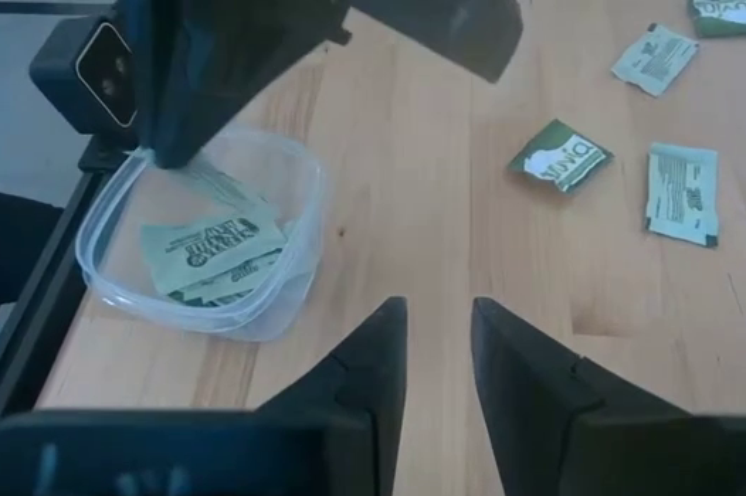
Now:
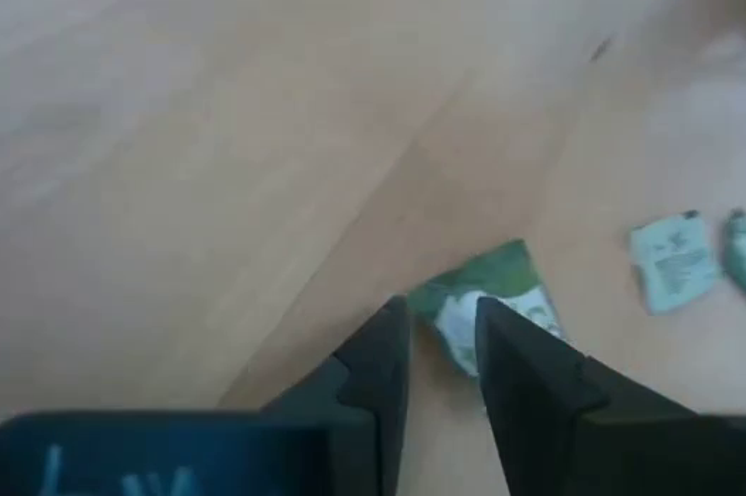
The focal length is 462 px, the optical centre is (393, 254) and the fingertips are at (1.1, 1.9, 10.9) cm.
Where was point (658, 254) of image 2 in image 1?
[639, 66]
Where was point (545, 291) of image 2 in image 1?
[578, 131]
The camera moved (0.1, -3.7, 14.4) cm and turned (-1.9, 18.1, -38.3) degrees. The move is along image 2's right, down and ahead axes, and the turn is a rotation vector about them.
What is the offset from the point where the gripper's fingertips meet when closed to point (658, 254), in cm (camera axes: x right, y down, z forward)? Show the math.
Same point in image 1: (639, 66)
Lens distortion: small
With the camera's turn undone = (639, 66) rotated by (1.9, -18.1, 38.3) degrees = (541, 202)
Disparity in x = 541 - 658 = -117 px
Pixels from centre = 541 - 393 = 148 px
Depth = (focal length × move right - pixels from centre × move ahead) / disparity = (462 × 0.1 - 148 × 14.4) / (-117) = (46.2 - 2131.2) / (-117) = -2085 / (-117) = 17.8 cm
Right of the camera = (x - centre x) × depth / focal length = (658 - 393) × 17.8 / 462 = 10.2 cm
Down from the camera = (y - centre y) × depth / focal length = (254 - 254) × 17.8 / 462 = 0.0 cm
From the fingertips = (right, down, depth) - fingertips = (10.2, 0.0, 17.8) - (1.1, 1.9, 10.9) = (9.1, -1.9, 6.9) cm
If I closed now, would that point be between the fingertips? no
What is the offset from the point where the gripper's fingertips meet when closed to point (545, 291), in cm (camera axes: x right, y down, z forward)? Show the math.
Same point in image 1: (578, 131)
Lens distortion: small
With the camera's turn undone = (578, 131) rotated by (1.9, -18.1, 38.3) degrees = (470, 212)
Disparity in y = 212 - 291 = -79 px
Pixels from centre = 212 - 254 = -42 px
Depth = (focal length × move down - pixels from centre × move ahead) / disparity = (462 × (-3.7) - (-42) × 14.4) / (-79) = (-1709.4 - (-604.8)) / (-79) = -1104.6 / (-79) = 14.0 cm
Right of the camera = (x - centre x) × depth / focal length = (545 - 393) × 14.0 / 462 = 4.6 cm
Down from the camera = (y - centre y) × depth / focal length = (291 - 254) × 14.0 / 462 = 1.1 cm
From the fingertips = (right, down, depth) - fingertips = (4.6, 1.1, 14.0) - (1.1, 1.9, 10.9) = (3.5, -0.8, 3.1) cm
If I closed now, would that point be between the fingertips? no
